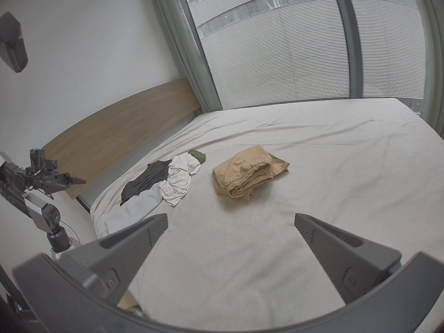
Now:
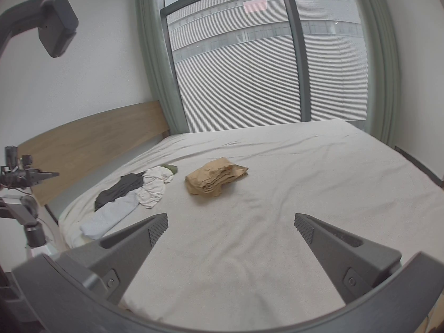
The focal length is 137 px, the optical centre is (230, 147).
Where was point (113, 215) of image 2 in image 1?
[136, 211]
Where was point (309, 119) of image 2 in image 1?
[361, 94]
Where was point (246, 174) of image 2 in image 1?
[286, 171]
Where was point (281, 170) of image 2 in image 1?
[332, 170]
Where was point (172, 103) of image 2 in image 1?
[200, 79]
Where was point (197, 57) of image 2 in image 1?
[223, 26]
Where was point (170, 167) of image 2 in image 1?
[197, 154]
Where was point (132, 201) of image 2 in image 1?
[155, 196]
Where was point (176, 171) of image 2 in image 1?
[204, 160]
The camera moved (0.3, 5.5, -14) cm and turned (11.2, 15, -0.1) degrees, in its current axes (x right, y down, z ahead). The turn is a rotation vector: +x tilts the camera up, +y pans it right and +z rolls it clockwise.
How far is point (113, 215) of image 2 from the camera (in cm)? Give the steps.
Match in image 1: (136, 211)
Lens distortion: too large to triangulate
Estimated depth ~ 43.6 cm
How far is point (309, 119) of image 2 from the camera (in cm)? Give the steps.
Match in image 1: (361, 94)
Lens distortion: too large to triangulate
Estimated depth ~ 125.2 cm
